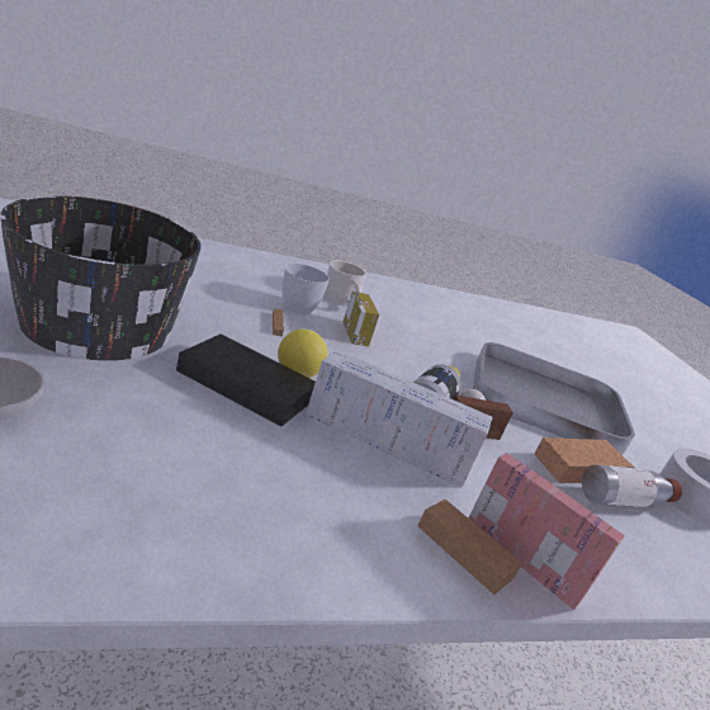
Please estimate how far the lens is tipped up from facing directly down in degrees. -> 64 degrees
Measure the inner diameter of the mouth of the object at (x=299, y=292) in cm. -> 7 cm
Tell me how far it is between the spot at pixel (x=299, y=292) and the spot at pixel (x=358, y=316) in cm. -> 11 cm
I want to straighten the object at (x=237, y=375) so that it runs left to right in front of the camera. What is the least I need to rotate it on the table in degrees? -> 25 degrees
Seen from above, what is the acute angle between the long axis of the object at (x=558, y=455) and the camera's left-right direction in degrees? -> 19 degrees
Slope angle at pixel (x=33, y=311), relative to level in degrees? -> 80 degrees
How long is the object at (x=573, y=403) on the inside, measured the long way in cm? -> 23 cm
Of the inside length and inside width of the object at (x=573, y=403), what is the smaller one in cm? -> 19 cm
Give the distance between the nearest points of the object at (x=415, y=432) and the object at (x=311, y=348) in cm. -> 3 cm
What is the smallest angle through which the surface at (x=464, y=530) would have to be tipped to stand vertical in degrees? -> 90 degrees
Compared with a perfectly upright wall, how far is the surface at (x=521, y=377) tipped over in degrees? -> 90 degrees
